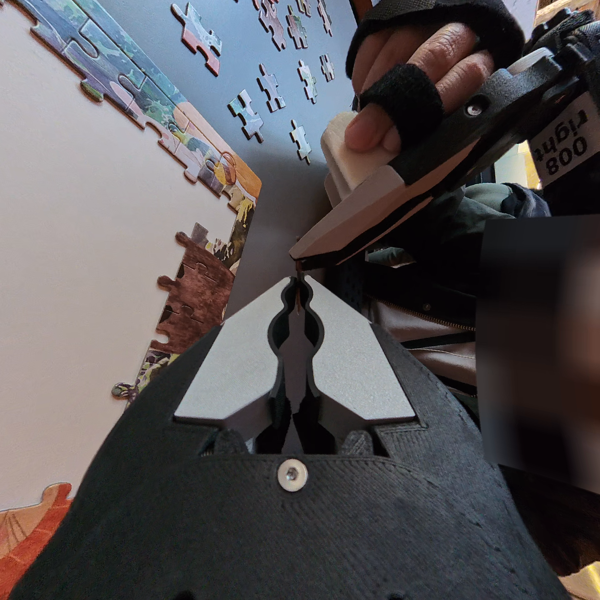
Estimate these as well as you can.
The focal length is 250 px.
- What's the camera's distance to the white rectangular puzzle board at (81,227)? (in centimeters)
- I'd say 13.1 cm.
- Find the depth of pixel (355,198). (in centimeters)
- Depth: 12.1 cm.
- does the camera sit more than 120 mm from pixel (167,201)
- Yes
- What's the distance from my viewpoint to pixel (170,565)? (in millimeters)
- I'd estimate 40 mm.
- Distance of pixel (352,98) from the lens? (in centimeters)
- I'd estimate 45.3 cm.
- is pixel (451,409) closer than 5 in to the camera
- Yes
